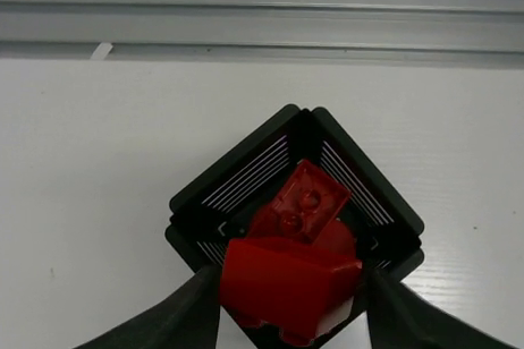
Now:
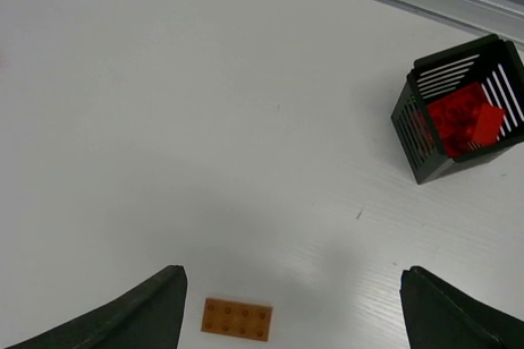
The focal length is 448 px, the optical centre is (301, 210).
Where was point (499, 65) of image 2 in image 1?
[324, 141]
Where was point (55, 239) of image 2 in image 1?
out of view
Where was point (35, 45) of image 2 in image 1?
out of view
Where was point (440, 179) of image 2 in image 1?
hidden
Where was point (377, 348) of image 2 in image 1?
out of view
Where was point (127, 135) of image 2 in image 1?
out of view
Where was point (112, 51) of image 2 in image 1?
out of view
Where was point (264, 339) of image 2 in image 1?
out of view
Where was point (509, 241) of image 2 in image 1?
hidden
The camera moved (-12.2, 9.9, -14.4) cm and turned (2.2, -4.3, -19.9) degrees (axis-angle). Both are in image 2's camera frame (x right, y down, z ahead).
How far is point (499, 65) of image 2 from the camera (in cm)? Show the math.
Match in image 1: (324, 141)
Lens distortion: small
With the camera's turn undone = (324, 141) rotated by (-2.2, 4.3, 19.9) degrees = (376, 175)
Parallax in x = 376 - 499 = -123 px
Pixels from centre = 376 - 301 = 75 px
Depth = (focal length · move right - pixels from centre · move ahead) / parallax = (448 · (-12.2) - 75 · (-14.4)) / (-123) = (-5465.6 - (-1080)) / (-123) = -4385.6 / (-123) = 35.7 cm
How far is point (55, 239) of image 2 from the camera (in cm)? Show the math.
Match in image 1: out of view, so can't triangulate
Estimated depth ≈ 44.5 cm
